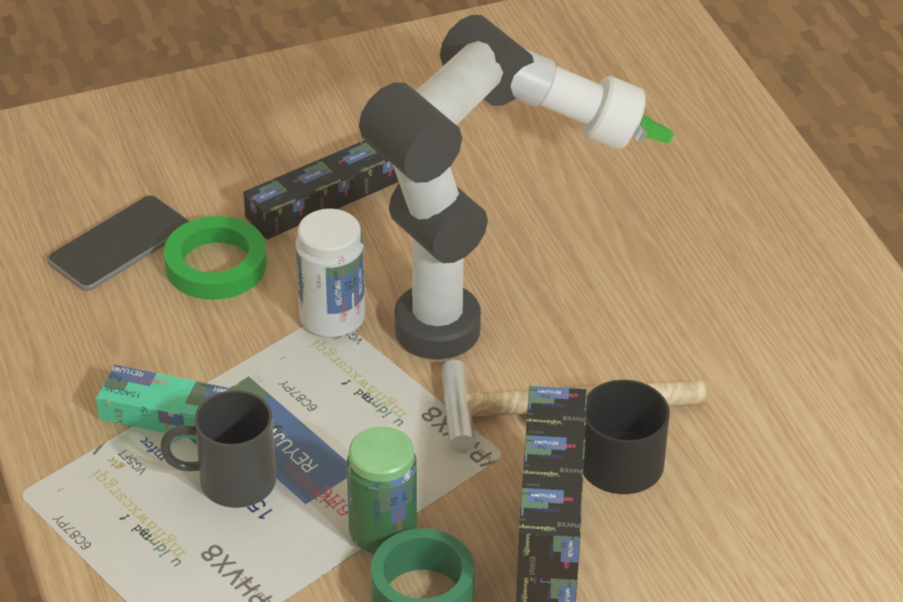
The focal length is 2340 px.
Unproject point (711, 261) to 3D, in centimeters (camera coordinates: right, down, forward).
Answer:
(29.3, -4.5, 263.8)

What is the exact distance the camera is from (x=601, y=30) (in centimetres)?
295.0

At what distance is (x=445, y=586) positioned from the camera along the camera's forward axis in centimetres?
229.2

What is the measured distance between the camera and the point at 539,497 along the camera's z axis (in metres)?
2.163

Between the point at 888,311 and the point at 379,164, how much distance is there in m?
0.600

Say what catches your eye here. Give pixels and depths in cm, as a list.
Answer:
- jar [381,486]: 224.6 cm

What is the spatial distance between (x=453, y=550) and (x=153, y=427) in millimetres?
371

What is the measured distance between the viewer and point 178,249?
8.561ft

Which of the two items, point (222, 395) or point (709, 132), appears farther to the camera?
point (709, 132)

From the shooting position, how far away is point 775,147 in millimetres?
2785

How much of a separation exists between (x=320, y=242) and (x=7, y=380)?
36.7 cm

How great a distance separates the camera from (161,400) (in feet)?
7.959

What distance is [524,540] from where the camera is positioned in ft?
7.014

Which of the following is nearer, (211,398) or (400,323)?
(211,398)

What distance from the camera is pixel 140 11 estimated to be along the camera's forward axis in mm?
4371

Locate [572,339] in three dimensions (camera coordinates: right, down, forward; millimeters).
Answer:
(132, 42, 2545)

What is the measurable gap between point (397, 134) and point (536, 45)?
2.197 ft

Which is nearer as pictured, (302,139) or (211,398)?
(211,398)
